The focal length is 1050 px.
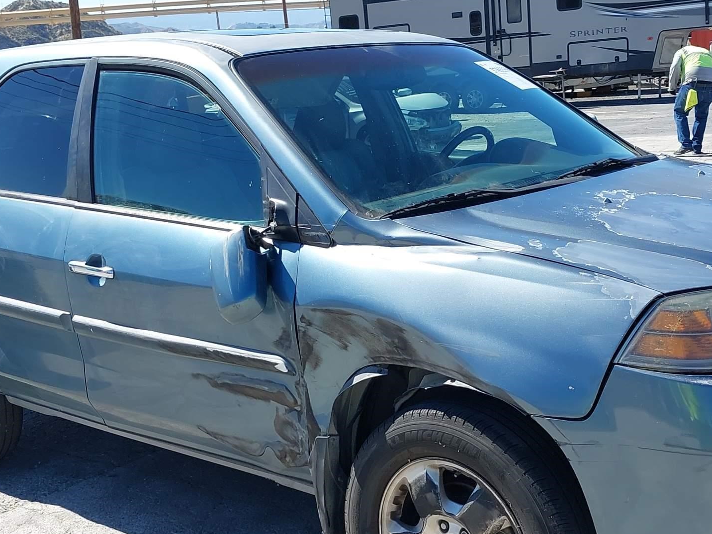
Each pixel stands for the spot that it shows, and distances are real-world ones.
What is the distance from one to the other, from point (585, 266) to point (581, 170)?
43.9 inches

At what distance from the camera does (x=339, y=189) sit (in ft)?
10.7

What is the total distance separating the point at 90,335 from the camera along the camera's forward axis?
3.89 m

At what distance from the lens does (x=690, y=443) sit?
7.99 ft

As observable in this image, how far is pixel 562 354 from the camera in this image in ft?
8.50

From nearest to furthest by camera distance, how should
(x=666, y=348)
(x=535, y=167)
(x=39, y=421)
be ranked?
(x=666, y=348)
(x=535, y=167)
(x=39, y=421)

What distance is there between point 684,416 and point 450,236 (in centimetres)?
86

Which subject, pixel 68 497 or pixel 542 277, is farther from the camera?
pixel 68 497

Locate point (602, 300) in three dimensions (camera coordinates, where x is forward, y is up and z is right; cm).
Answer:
(260, -8, 62)

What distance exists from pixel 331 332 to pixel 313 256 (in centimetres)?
25

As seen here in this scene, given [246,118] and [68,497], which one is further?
[68,497]

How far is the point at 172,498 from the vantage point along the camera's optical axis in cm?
448

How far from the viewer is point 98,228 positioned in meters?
3.84

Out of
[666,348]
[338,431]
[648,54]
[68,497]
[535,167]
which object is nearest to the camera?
[666,348]

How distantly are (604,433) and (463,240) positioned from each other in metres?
0.70

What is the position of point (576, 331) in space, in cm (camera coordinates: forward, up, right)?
(259, -16, 55)

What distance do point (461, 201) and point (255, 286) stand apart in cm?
69

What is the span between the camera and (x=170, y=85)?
3789 millimetres

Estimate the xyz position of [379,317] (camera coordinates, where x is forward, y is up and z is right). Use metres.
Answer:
(2.95, -0.14, 0.07)

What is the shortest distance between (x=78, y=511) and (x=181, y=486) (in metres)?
0.44

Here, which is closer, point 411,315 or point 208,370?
point 411,315

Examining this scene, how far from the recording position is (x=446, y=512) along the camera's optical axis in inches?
114

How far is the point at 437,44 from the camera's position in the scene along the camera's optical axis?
440 centimetres
